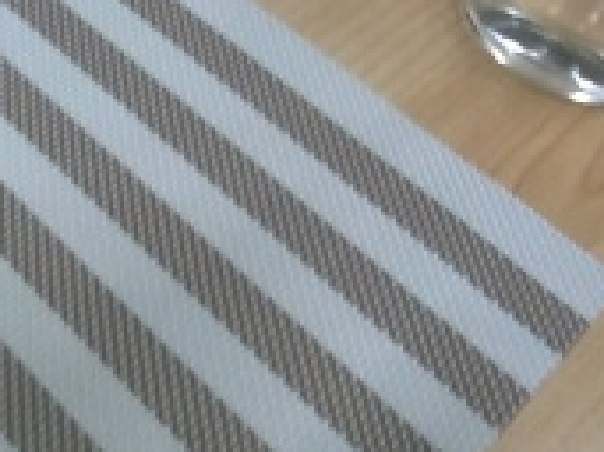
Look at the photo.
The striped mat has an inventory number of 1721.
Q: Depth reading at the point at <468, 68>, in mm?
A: approx. 205 millimetres
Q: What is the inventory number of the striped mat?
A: 1721
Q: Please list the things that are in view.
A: Striped mat, clear glass-like object, wooden surface
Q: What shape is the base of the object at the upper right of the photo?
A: Round
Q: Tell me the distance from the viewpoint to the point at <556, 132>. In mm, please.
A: approx. 198 millimetres
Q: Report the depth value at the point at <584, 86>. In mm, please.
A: approx. 203 millimetres
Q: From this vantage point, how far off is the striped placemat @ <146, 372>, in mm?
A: approx. 144 millimetres
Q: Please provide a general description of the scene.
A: A woven mat with alternating pale blue and grey-brown stripes lies on a light wooden surface and fills most of the view. The base of a clear, glass-like object is partly visible in the upper right corner. The image is slightly blurred.
